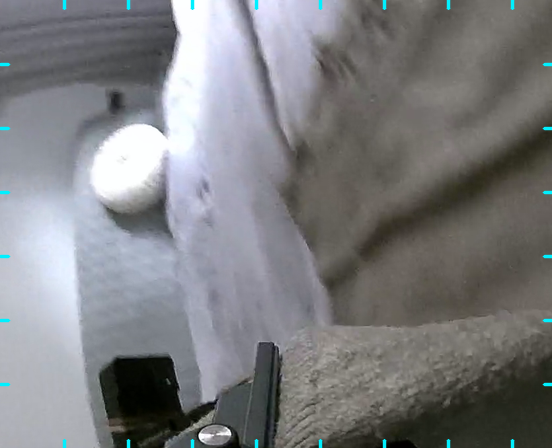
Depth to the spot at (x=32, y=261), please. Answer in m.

Approx. 1.69 m.

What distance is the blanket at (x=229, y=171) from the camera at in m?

Approx. 0.70 m.

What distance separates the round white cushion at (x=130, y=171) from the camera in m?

Approx. 1.50 m.

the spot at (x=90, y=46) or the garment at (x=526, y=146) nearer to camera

The garment at (x=526, y=146).

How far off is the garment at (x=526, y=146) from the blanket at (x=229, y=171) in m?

Approx. 0.56 m.

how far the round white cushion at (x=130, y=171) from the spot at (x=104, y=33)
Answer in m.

Approx. 0.94 m.

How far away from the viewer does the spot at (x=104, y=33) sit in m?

Approx. 1.83 m.

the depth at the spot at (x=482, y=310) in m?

Approx. 0.23 m.

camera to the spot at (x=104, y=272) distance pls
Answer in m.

Approx. 1.49 m.

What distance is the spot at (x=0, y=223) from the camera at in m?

Approx. 1.70 m.

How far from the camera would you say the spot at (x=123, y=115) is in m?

Approx. 1.86 m.

